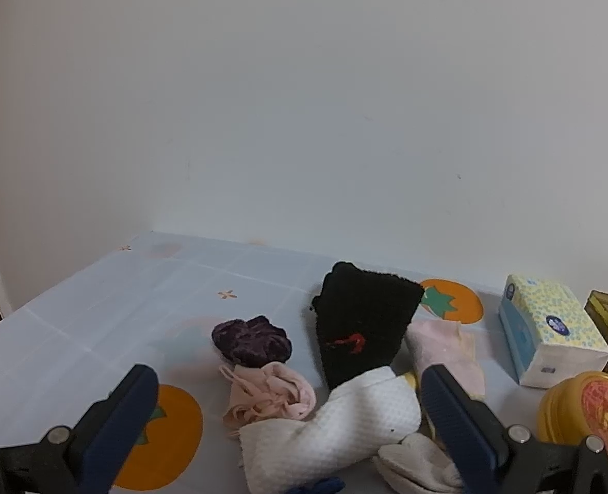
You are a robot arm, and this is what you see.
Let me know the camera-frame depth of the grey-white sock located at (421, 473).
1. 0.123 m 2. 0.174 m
1
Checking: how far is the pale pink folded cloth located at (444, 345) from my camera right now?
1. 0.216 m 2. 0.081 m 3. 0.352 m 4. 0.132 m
1
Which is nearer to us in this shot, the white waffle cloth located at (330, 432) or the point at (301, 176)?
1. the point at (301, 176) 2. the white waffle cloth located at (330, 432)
2
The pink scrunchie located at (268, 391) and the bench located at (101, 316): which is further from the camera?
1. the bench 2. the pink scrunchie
1
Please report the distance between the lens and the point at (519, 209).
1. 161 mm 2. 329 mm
2
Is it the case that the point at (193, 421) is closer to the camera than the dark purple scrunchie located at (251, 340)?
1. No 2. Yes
2
